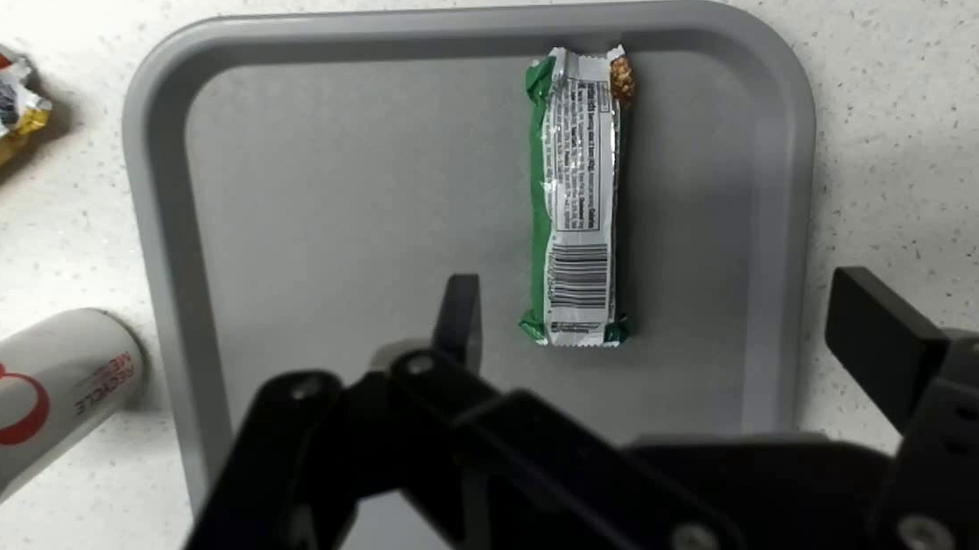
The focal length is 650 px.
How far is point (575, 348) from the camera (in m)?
0.323
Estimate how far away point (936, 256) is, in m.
0.307
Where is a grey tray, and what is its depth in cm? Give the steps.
Position in the image: (327, 127)
Endpoints: (147, 270), (810, 182)
Size in the image = sqrt((810 - 147)^2 + (270 - 182)^2) = 669 px
True size ≈ 30.5 cm
Depth = focal length * true size / size in the image = 650 * 30.5 / 669 = 29.6 cm
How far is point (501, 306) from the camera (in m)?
0.319
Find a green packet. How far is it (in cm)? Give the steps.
Position in the image: (580, 85)
Endpoints: (573, 345), (581, 55)
Size in the image = sqrt((581 - 573)^2 + (345 - 55)^2) = 290 px
True size ≈ 13.2 cm
Depth = focal length * true size / size in the image = 650 * 13.2 / 290 = 29.6 cm
